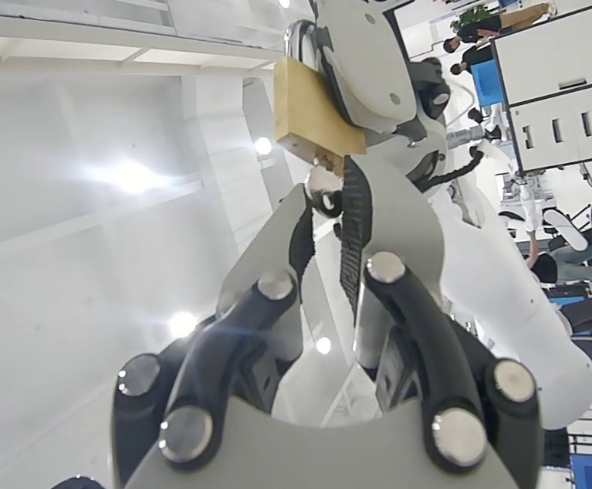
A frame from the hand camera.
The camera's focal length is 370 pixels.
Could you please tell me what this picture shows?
A robot gripper reaches towards a brass-coloured padlock held by another gripper, with a small metal piece that looks like a key between them.
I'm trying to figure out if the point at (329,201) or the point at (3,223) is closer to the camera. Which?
the point at (329,201)
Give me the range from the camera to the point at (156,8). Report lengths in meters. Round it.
2.7 m
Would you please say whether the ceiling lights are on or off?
They are on.
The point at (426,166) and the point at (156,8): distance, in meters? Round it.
3.2 m
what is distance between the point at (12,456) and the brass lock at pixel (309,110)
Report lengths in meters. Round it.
2.9 m
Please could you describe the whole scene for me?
Two robot grippers meet in a bright indoor space, with the nearer one's jaws close to a brass-coloured padlock held by the other. The view is tilted, so the white ceiling and its lights fill the left side. On the right are a white robot arm, white cabinets and a few people in the background.
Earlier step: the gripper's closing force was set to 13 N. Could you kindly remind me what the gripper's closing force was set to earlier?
13 N
